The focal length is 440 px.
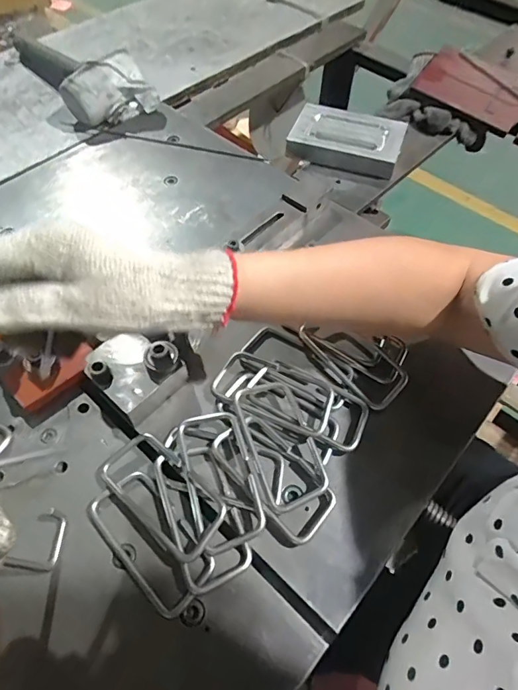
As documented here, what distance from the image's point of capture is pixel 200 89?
0.736 metres

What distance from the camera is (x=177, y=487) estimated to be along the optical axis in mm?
352

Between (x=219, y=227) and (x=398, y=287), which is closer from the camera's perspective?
(x=398, y=287)

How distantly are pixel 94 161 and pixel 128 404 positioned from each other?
0.385 m

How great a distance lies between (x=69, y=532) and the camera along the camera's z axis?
33.4 cm

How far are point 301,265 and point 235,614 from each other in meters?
0.248

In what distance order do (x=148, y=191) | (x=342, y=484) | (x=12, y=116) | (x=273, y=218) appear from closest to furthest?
(x=342, y=484), (x=273, y=218), (x=148, y=191), (x=12, y=116)

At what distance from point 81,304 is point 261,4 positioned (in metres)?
0.984

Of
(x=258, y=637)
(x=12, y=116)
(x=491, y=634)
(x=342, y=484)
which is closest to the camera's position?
(x=491, y=634)

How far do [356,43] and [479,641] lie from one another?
944 mm

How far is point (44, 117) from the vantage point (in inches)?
25.26

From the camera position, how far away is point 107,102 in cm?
60.8

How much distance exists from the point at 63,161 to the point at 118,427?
40.3cm

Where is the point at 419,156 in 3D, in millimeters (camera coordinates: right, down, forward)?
(227, -267, 626)

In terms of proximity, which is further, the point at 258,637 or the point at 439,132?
the point at 439,132

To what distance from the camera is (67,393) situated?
0.398 meters

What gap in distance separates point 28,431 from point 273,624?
254mm

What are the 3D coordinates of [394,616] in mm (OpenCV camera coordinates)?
(205, 411, 669)

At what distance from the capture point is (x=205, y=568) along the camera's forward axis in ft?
1.057

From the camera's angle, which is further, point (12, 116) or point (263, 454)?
point (12, 116)

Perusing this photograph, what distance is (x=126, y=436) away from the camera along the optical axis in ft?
1.239

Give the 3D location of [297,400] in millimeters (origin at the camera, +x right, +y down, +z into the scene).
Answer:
(34, 50, 391)

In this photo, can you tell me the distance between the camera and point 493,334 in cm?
32.6
